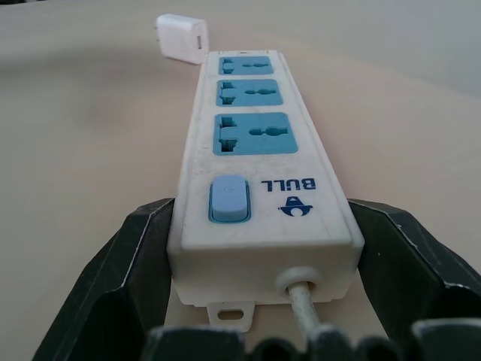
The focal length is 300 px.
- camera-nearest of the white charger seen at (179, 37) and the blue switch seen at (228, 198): the blue switch
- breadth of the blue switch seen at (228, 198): 1.1 cm
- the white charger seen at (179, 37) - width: 4.7 cm
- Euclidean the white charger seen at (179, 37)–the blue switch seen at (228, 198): 21.6 cm
